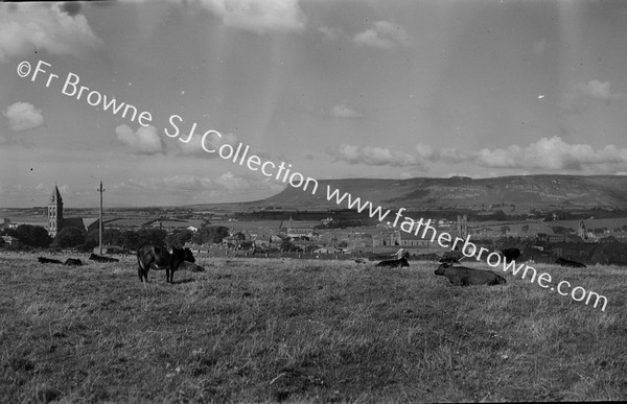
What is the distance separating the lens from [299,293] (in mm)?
10266

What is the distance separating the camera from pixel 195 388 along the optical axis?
5.04 m

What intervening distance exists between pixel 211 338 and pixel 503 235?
81.0 ft

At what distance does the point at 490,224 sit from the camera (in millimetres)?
27781

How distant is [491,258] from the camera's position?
66.2ft

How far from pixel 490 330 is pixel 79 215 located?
18.3 meters

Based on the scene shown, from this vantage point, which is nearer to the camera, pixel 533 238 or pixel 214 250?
pixel 214 250

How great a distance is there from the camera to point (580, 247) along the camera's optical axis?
27.0 metres

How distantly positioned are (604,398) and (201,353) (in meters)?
4.70

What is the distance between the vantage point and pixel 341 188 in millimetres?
15969

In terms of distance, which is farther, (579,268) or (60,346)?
(579,268)

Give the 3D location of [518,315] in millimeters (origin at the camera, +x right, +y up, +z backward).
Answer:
(3672, -2037, -8273)

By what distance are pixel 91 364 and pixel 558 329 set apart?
21.9ft

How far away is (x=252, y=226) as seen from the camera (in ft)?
65.0

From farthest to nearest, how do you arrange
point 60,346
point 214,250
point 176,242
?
point 214,250 > point 176,242 > point 60,346

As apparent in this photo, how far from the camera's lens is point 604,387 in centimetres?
519

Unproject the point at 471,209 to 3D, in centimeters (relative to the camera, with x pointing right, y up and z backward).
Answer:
(937, -43, -2738)

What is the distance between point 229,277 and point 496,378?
9306mm

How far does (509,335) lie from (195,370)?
15.1 ft

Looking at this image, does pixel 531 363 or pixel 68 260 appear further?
pixel 68 260

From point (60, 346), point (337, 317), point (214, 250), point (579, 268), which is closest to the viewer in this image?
point (60, 346)

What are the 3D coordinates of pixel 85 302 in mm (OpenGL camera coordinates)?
(-4364, -1918, -8844)

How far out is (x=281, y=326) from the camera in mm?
7328
